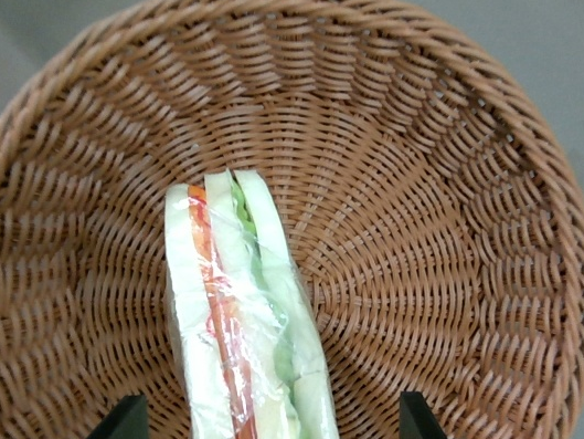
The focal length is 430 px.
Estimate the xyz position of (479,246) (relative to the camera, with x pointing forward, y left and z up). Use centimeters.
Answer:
(23.2, -10.3, -1.5)

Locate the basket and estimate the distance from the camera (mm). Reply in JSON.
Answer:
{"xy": [443, 192], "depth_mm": 237}

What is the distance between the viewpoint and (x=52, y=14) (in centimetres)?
24.4

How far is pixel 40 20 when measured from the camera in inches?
9.61

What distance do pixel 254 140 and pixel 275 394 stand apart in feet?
0.443

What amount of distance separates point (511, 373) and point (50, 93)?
0.830 feet

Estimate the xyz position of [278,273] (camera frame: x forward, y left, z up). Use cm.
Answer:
(17.0, 0.5, -2.2)

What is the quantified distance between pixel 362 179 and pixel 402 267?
0.170ft

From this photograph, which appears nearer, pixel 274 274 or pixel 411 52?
pixel 274 274

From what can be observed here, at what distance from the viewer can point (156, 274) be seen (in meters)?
0.229

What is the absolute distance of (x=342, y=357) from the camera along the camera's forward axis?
0.230m

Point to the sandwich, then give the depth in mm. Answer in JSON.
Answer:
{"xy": [250, 347], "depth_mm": 147}

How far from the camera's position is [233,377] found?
140 mm

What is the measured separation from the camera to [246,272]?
0.168m

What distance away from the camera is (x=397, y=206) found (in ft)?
0.758

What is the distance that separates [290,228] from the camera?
22.7cm

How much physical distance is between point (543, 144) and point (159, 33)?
17.8cm

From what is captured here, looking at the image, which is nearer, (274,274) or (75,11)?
(274,274)

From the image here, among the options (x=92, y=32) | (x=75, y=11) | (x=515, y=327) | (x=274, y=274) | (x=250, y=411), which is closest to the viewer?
(x=250, y=411)
